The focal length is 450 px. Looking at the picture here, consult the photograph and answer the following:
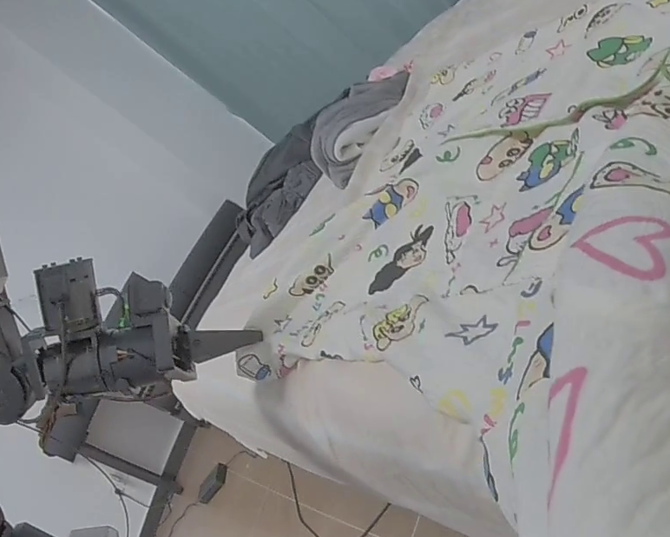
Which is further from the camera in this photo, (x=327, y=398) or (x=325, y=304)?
(x=325, y=304)

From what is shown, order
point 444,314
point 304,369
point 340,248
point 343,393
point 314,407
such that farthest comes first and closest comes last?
point 340,248
point 304,369
point 314,407
point 343,393
point 444,314

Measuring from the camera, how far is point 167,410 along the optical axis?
8.623ft

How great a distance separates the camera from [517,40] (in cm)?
51.4

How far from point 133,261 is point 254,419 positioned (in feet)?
7.868

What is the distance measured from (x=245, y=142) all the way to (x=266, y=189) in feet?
6.323

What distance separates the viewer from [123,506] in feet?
8.054

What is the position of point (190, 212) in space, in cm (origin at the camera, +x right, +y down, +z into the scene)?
(-84.5, -33.8, 282.3)

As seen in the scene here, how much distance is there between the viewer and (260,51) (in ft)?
7.847

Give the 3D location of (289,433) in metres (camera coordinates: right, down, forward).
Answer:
(-0.052, 0.158, 0.446)

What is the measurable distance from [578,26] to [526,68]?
0.065 m

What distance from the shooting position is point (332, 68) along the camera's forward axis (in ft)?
7.434

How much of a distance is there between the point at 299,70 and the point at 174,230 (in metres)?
1.109

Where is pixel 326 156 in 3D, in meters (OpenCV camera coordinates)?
(-0.018, -0.178, 0.770)

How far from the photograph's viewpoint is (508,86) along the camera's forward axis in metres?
0.424

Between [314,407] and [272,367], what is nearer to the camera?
[314,407]

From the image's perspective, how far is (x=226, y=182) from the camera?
2.899m

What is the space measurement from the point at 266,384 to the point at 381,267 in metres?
0.202

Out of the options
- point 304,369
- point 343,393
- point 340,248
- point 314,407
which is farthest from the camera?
point 340,248

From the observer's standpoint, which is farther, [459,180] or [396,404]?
[459,180]

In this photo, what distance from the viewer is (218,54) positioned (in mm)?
2540

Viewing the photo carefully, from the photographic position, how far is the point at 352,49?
2127 millimetres

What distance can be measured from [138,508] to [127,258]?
54.47 inches
